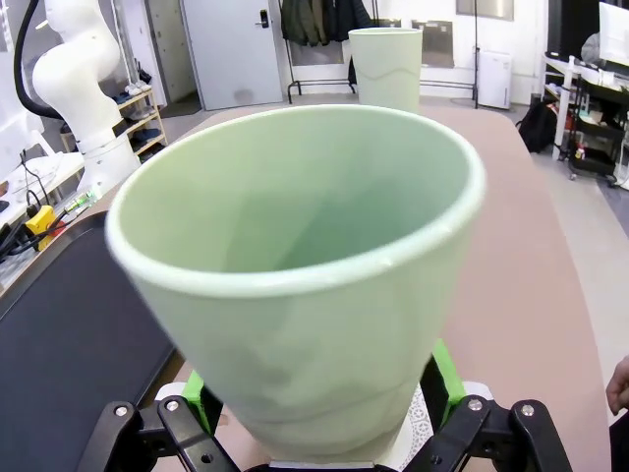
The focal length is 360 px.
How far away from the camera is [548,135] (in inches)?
88.22

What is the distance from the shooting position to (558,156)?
7.112ft

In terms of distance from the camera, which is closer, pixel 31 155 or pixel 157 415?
pixel 157 415

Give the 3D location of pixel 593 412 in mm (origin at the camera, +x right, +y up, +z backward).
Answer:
(168, -102, -155)

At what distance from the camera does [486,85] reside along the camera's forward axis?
3.098 meters

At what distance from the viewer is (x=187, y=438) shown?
78 mm

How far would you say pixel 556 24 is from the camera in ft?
8.399

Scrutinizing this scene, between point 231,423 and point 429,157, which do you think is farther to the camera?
point 231,423

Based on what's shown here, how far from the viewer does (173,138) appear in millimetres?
3313

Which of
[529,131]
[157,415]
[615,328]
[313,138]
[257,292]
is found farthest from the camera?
[529,131]

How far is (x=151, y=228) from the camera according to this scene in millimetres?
82

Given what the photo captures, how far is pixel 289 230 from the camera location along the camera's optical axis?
4.90 inches

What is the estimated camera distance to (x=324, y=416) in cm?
8.0

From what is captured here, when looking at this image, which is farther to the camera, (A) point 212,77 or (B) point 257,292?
(A) point 212,77

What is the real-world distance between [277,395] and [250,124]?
77 millimetres

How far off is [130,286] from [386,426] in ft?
0.891

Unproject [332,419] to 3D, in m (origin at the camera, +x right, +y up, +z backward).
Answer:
(0.003, -0.043, -0.082)

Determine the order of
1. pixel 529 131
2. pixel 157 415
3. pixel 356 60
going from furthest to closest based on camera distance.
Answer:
pixel 529 131
pixel 356 60
pixel 157 415

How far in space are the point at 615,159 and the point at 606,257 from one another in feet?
3.553

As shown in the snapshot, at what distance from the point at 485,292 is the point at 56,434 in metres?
0.328

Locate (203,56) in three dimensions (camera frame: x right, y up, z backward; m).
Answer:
(-1.344, 2.212, -3.625)

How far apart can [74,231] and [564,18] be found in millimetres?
4236
